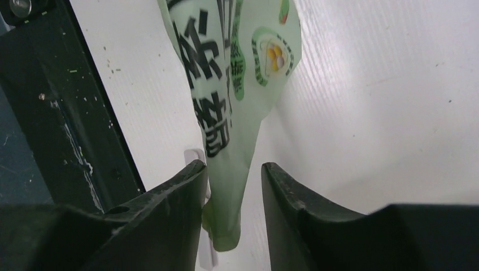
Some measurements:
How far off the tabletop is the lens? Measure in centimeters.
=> The camera is 25.8 cm above the tabletop.
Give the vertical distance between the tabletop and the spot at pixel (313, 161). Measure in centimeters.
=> The spot at pixel (313, 161) is 0.0 cm above the tabletop.
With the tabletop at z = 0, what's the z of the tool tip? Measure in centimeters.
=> The fingertips are 11.7 cm off the tabletop.
